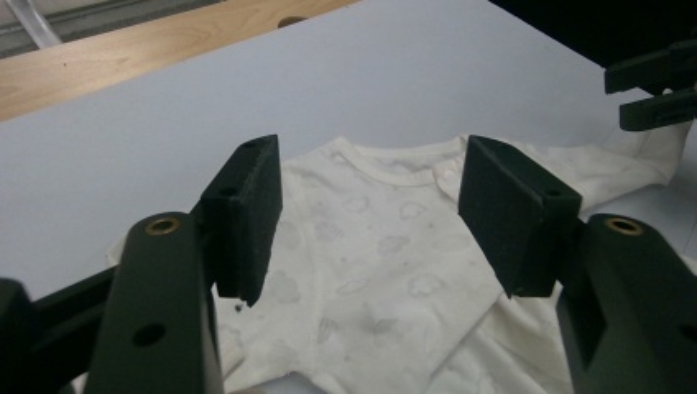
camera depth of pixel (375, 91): 13 in.
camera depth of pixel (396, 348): 8 in.
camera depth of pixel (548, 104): 14 in.
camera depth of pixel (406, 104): 13 in.
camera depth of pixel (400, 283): 9 in.
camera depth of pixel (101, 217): 8 in.
